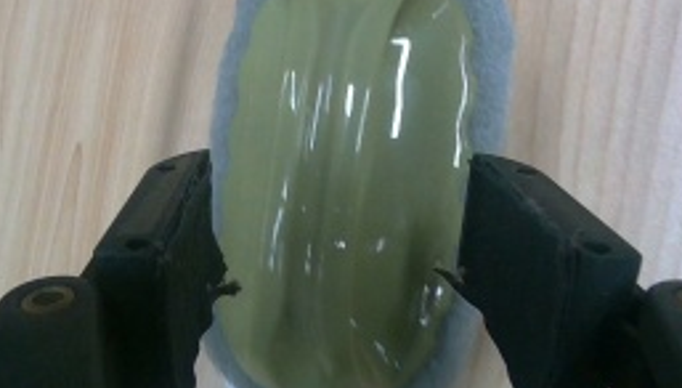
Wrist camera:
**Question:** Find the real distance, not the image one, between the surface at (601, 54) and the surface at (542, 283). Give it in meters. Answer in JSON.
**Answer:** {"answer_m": 0.116}

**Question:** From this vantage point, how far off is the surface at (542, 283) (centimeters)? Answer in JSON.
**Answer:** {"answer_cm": 8.3}

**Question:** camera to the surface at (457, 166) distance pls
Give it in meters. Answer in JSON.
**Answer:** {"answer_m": 0.121}

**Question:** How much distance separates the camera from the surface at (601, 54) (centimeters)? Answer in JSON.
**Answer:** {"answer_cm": 17.4}

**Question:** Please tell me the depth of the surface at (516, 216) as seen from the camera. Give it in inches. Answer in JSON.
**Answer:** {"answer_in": 3.6}

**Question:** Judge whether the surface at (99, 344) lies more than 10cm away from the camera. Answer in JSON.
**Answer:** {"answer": false}

